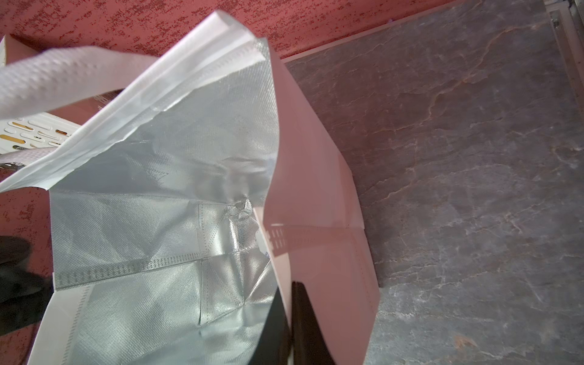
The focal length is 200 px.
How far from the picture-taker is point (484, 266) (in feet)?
0.80

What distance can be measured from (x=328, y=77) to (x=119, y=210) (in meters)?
0.38

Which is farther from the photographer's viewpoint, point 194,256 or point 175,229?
point 194,256

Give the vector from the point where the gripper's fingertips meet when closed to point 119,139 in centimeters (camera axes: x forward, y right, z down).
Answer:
(2.2, -9.8, -7.2)

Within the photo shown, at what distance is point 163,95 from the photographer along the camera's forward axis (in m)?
0.09

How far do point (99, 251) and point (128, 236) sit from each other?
26mm

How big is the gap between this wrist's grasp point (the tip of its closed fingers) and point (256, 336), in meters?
0.27

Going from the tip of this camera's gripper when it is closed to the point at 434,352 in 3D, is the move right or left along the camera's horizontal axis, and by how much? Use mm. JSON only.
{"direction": "right", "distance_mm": 174}

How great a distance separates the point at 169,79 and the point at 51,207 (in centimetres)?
17.8

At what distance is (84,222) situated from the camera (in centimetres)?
19.1

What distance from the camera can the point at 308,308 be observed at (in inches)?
3.02

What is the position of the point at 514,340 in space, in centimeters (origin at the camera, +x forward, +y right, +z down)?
(22.0, 24.3, 16.3)

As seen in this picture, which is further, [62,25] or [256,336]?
[62,25]

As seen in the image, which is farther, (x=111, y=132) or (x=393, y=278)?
(x=393, y=278)

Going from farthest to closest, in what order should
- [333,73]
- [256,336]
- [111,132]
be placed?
1. [333,73]
2. [256,336]
3. [111,132]

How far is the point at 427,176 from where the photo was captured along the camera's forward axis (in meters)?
0.29

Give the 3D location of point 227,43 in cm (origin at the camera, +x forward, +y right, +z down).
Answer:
(7.9, -2.4, -4.9)

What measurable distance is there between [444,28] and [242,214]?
17.14 inches

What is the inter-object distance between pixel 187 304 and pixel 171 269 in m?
0.06

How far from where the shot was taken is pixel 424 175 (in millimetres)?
290

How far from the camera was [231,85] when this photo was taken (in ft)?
0.34

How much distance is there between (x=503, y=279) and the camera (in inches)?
9.20

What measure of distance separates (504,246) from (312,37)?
1.468ft

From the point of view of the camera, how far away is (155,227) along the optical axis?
9.92 inches

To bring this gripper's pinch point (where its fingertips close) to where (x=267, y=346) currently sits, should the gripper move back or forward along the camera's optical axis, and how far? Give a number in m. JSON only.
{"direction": "back", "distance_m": 0.033}

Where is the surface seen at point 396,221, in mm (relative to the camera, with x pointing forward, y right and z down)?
(292, 154, 57)

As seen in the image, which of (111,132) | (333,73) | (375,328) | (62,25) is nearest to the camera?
(111,132)
